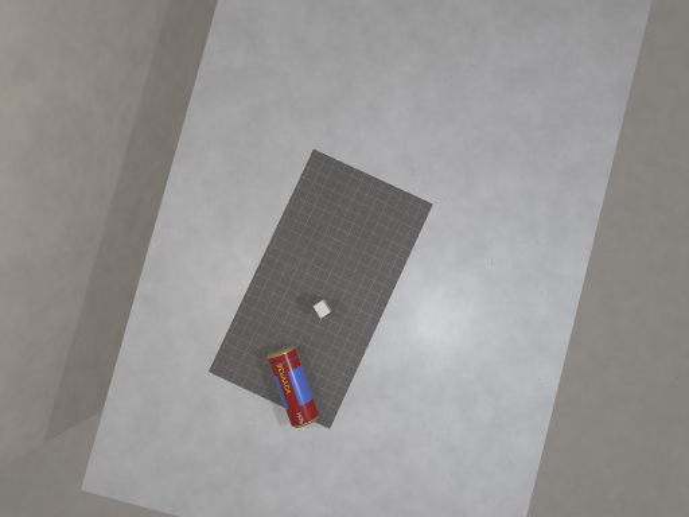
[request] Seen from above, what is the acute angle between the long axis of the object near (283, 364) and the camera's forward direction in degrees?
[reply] roughly 19 degrees
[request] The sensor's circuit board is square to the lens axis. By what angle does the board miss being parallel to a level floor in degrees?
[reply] roughly 2 degrees
